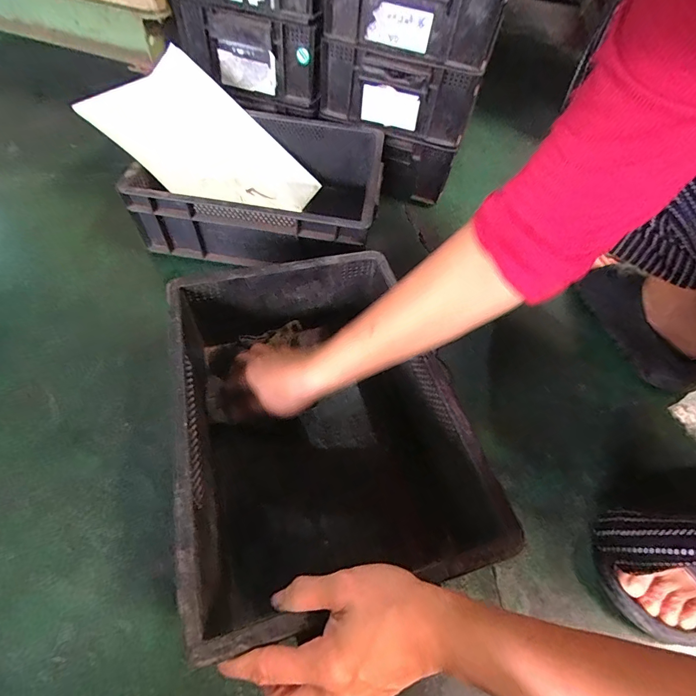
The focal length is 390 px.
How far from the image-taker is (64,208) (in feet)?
2.08

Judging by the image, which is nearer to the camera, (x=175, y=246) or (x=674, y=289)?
(x=674, y=289)

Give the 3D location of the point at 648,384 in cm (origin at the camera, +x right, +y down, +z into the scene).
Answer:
(40.4, 4.9, 53.4)

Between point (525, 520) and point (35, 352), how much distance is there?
613mm

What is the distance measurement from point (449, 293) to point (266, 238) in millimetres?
303

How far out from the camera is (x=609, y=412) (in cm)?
51.2

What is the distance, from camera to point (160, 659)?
1.093 feet

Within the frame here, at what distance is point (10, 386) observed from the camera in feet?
1.52

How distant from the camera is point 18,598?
0.35 m

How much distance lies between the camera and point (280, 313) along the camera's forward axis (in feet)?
1.63

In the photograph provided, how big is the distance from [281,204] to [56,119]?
0.67 meters

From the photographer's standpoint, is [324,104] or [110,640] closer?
[110,640]

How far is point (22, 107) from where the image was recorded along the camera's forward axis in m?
0.87

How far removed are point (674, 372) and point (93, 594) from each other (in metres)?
0.71

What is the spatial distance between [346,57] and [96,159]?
0.50 meters

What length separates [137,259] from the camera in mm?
602

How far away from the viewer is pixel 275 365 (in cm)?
38.1

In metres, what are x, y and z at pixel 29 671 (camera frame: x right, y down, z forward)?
(-0.259, 0.262, 0.321)

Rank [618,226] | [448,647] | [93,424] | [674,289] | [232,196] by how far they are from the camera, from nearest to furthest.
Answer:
[448,647] < [618,226] < [93,424] < [674,289] < [232,196]

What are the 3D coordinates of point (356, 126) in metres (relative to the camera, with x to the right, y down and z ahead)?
(0.013, -0.372, 0.643)

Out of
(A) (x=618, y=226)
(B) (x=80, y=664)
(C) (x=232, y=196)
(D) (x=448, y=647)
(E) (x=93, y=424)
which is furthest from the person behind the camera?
(C) (x=232, y=196)

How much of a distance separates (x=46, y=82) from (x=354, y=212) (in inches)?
27.70

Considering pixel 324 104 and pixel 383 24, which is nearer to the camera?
pixel 383 24
